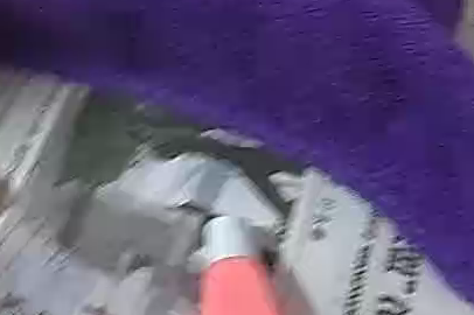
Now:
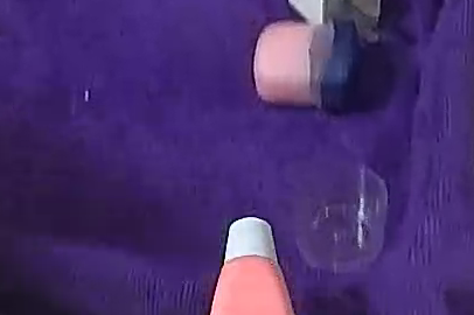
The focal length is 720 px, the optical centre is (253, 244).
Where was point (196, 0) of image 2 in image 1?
out of view
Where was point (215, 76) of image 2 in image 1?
out of view
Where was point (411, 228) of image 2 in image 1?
out of view
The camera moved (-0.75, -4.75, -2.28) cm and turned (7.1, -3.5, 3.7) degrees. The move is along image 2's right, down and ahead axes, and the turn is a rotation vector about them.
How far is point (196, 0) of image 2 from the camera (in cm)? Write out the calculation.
In image 1: out of view, so can't triangulate
Depth by eye ~ 29.2 cm
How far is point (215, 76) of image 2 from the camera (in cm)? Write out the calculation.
In image 1: out of view, so can't triangulate
Depth by eye ~ 26.1 cm
